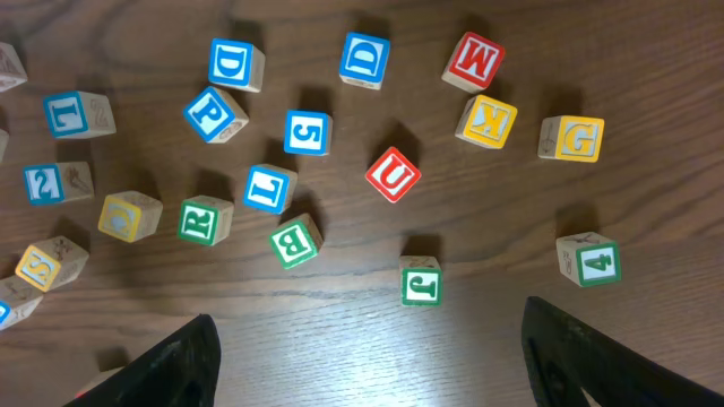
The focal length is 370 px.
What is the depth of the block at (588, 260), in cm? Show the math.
Physical span ≈ 4.0 cm
Endpoints: (585, 232), (592, 285)
Span in pixels = √((592 − 585)² + (285 − 232)²) = 53 px
Depth = focal length × physical span ÷ span in pixels = 370 × 4.0 ÷ 53 = 27.9 cm
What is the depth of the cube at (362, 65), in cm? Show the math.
Physical span ≈ 3.3 cm
Endpoints: (358, 85), (369, 36)
Span in pixels = √((369 − 358)² + (85 − 36)²) = 50 px
Depth = focal length × physical span ÷ span in pixels = 370 × 3.3 ÷ 50 = 24.4 cm
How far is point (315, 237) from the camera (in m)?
0.286
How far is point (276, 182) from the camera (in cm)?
27.1
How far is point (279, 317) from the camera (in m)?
0.319
